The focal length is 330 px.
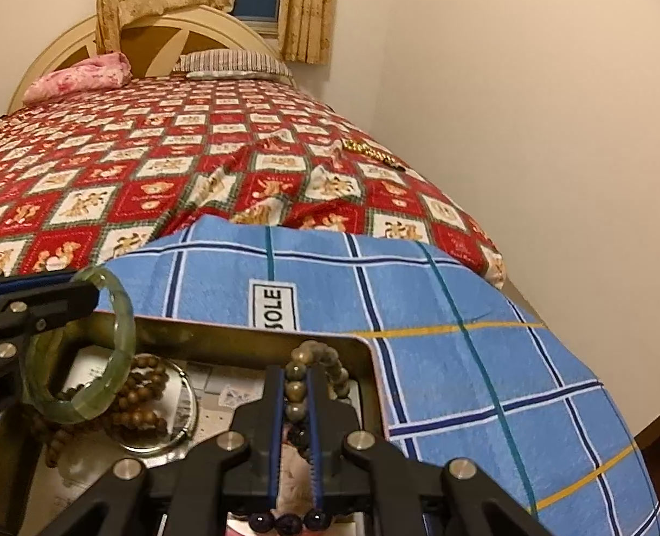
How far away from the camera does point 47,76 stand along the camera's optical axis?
104.6 cm

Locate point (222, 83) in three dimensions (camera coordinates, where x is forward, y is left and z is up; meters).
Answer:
(1.394, 0.495, 0.922)

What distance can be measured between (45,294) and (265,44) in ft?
7.089

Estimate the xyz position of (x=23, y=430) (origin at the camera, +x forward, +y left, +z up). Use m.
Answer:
(0.105, 0.165, -0.087)

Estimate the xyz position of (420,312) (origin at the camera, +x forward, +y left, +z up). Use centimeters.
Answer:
(26.8, -7.6, -3.6)

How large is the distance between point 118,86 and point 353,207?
1617mm

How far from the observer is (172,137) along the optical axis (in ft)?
1.938

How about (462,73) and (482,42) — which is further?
(462,73)

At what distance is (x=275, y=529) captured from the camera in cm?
12.1

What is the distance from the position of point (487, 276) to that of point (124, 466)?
48.5 centimetres

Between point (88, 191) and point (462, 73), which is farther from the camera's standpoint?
point (462, 73)

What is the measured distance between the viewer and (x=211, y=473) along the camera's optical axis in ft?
0.195

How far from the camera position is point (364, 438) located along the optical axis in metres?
0.076

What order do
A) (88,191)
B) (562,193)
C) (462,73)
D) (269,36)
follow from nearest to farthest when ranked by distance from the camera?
(88,191)
(562,193)
(462,73)
(269,36)

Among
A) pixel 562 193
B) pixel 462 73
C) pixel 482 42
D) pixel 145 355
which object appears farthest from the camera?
pixel 462 73

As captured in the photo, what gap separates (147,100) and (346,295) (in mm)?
1103

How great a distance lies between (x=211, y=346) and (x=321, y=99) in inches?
90.90

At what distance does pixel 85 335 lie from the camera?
6.90 inches

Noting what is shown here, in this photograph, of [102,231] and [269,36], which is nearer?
[102,231]

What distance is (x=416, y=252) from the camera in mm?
329

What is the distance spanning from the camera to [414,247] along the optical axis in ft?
1.098

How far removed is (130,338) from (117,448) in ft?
0.280

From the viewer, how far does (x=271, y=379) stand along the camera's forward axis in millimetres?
106
